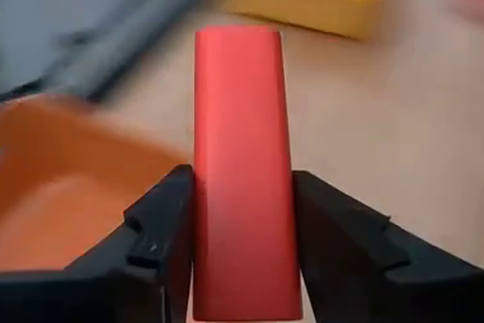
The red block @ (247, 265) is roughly 2.2 cm across.
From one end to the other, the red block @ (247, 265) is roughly 7.4 cm.
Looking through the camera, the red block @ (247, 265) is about 9.0 cm away.
